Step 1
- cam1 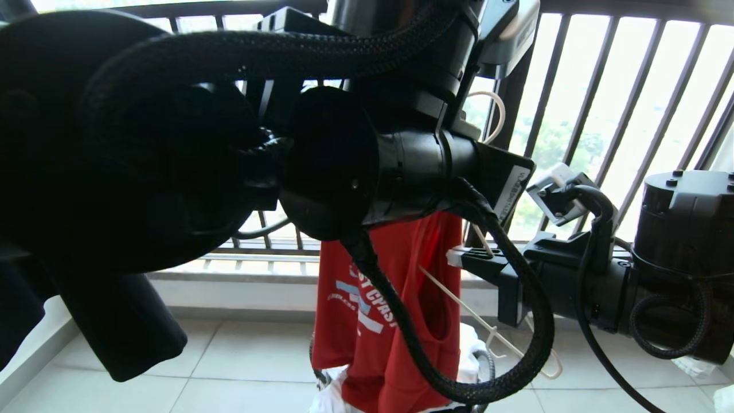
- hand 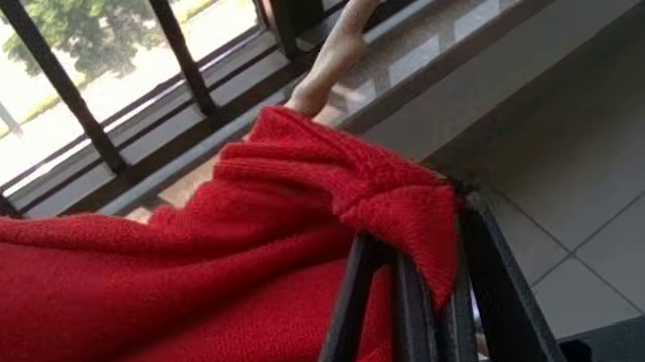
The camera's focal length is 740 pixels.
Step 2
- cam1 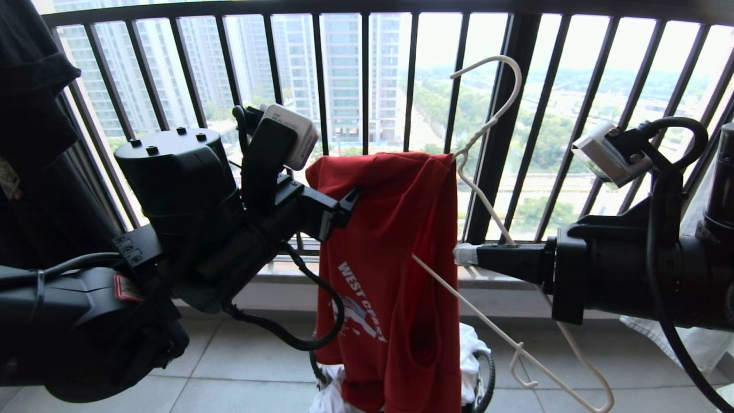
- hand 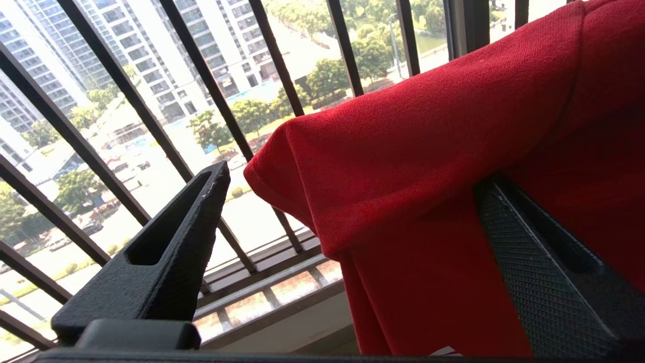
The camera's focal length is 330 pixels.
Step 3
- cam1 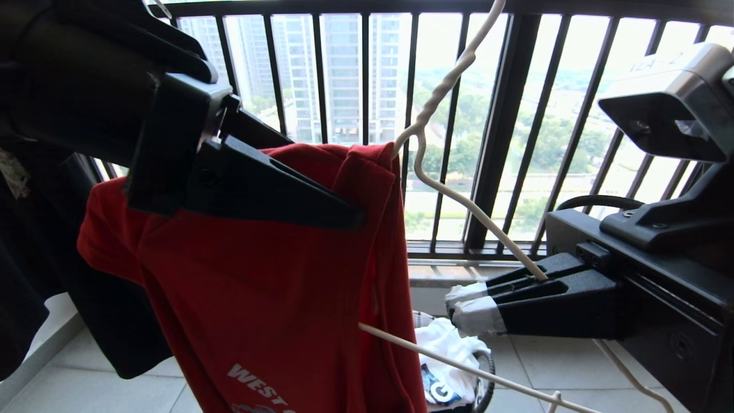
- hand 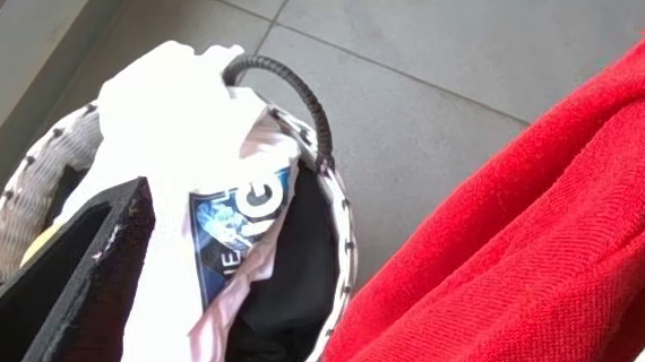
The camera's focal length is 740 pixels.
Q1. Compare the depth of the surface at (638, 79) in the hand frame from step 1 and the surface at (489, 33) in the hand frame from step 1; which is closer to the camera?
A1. surface at (489, 33) in the hand frame from step 1

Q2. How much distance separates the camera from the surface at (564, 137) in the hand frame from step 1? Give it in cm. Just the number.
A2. 122.6

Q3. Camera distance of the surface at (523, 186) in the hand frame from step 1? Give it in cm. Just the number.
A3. 118.6

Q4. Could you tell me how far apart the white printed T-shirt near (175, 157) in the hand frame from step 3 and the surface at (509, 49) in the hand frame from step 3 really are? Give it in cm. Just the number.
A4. 68.0

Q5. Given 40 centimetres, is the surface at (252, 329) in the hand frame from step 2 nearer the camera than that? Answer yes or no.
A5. No.

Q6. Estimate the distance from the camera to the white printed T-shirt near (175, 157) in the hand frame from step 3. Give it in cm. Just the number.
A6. 75.9

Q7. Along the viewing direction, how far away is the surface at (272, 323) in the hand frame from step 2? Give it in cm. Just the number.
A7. 83.6

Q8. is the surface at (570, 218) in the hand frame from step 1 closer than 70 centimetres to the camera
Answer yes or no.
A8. No.

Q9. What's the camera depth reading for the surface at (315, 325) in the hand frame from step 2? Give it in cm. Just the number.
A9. 89.9

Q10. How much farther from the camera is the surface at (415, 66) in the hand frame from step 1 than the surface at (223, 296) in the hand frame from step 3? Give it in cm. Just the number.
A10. 29.9

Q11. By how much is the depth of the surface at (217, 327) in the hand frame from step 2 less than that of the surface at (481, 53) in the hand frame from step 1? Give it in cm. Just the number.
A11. 22.3

